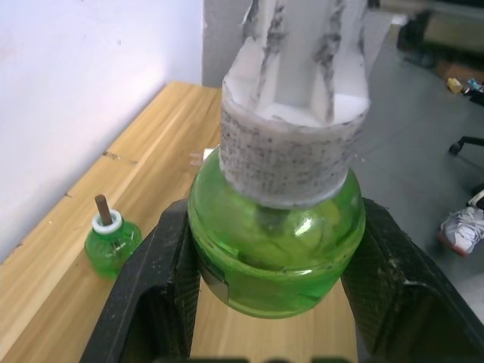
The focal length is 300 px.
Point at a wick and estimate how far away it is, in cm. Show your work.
Position in the image: (100, 208)
Edge pixels: (99, 194), (108, 225)
Size in pixels = √((108 − 99)² + (225 − 194)²) = 32 px
Physical size ≈ 2.6 cm
Distance = focal length × physical size / size in pixels = 300 × 2.6 / 32 = 24.4 cm
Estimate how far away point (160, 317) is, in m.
0.060
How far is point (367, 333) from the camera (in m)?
0.068
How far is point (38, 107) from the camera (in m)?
0.265
